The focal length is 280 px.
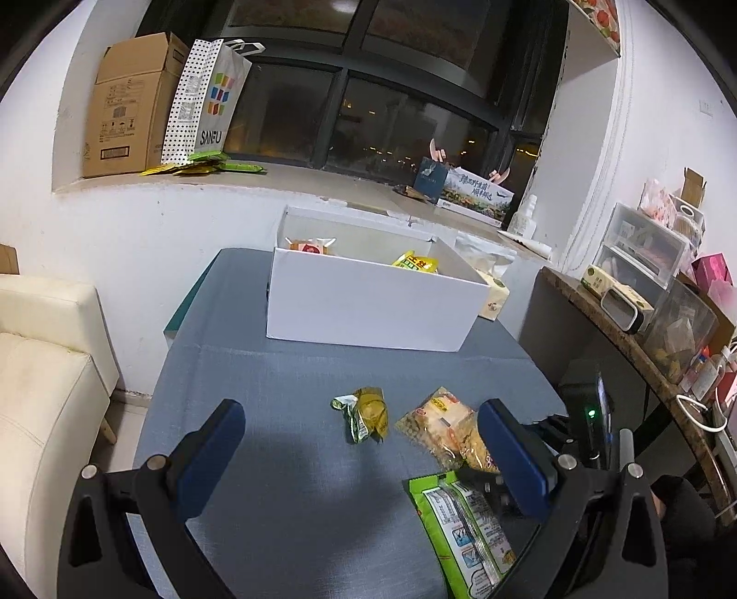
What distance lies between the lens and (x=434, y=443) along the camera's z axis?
0.846 feet

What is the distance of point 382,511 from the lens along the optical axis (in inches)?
7.76

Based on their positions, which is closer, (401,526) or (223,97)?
(401,526)

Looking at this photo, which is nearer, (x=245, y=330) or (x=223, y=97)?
(x=245, y=330)

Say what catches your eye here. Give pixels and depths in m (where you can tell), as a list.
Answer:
- white box (368,304): 0.334 m
- blue table (276,369): 0.300 m
- cluttered wooden shelf (631,341)
- window sill (299,180)
- orange packet (311,247)
- yellow packet (414,263)

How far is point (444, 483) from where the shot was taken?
0.218m

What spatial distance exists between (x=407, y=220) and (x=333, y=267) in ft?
1.131

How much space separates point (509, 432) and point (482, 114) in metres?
1.265

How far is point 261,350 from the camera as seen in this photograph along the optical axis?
31.6 cm

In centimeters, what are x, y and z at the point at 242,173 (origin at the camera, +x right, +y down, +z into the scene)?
(-30.2, -36.2, 59.0)

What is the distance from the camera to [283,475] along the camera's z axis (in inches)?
8.01

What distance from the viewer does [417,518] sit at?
19.6 cm

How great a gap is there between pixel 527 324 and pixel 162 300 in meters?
1.077

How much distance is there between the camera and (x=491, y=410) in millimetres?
94

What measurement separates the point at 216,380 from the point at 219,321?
101mm

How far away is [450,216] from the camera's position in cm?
75.1

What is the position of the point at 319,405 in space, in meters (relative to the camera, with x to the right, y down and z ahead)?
(-0.045, 0.088, 0.277)

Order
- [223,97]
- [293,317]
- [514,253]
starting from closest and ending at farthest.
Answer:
[293,317] < [514,253] < [223,97]
